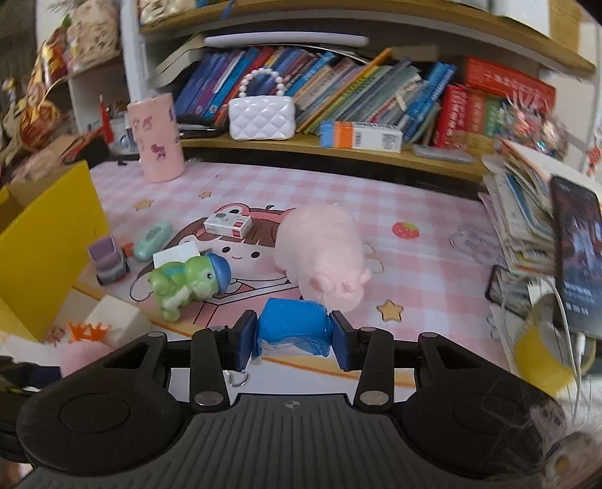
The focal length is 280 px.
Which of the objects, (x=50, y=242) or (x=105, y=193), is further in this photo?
(x=105, y=193)

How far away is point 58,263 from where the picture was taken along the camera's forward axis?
0.249m

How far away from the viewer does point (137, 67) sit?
450 millimetres

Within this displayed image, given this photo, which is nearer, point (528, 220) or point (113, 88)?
point (528, 220)

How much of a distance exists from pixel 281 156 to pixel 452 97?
1.144 feet

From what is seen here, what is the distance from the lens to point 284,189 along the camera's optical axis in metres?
0.436

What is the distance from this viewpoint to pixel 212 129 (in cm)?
55.6

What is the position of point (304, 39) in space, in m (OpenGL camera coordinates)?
(0.025, 0.380, -0.404)

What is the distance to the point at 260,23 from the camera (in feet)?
1.471

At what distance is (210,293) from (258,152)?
1.234ft

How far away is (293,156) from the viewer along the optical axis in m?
0.519

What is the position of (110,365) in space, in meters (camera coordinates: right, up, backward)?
(-0.053, -0.034, -0.066)

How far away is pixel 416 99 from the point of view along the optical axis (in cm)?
42.7

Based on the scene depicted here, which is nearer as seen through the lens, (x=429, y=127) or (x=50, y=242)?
(x=50, y=242)

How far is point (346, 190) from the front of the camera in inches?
16.97

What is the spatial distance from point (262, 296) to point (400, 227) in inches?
8.05

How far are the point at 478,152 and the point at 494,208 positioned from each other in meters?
0.225
